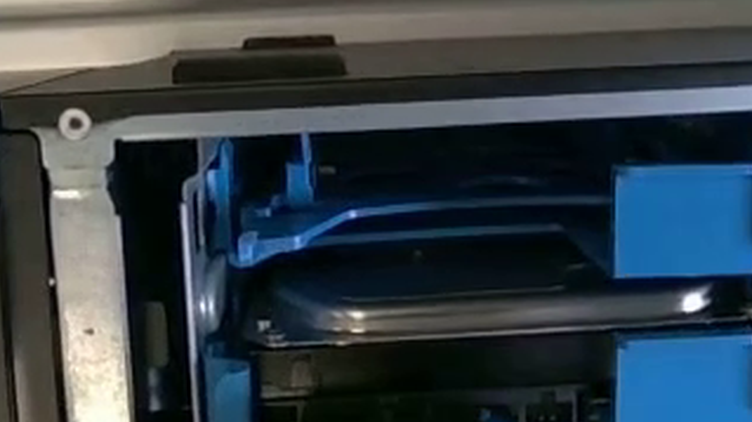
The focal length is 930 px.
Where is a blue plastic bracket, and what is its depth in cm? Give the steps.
Location: (687, 222)
Edge pixels: (684, 166), (684, 277)
Apparent span = 277 − 166 = 111 px
True span ≈ 2.1 cm
Depth = focal length × true span / apparent span = 930 × 2.1 / 111 = 17.6 cm
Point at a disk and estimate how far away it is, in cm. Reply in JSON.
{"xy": [479, 293], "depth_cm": 17.7}
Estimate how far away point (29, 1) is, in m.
0.316
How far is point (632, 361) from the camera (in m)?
0.168
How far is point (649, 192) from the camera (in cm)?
16.5
